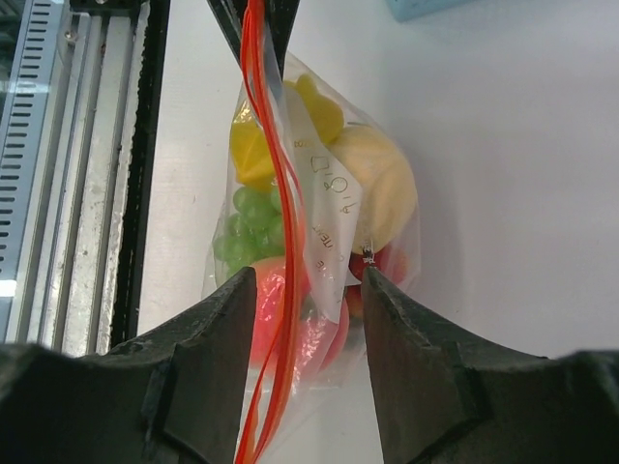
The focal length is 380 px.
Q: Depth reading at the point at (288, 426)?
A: 321 mm
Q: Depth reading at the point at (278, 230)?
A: 214 mm
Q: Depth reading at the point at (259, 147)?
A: 208 mm
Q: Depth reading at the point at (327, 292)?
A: 191 mm
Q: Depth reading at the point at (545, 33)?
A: 427 mm
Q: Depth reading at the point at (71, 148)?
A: 367 mm
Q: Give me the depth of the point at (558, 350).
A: 347 mm
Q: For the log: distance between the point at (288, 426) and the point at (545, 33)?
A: 499 mm
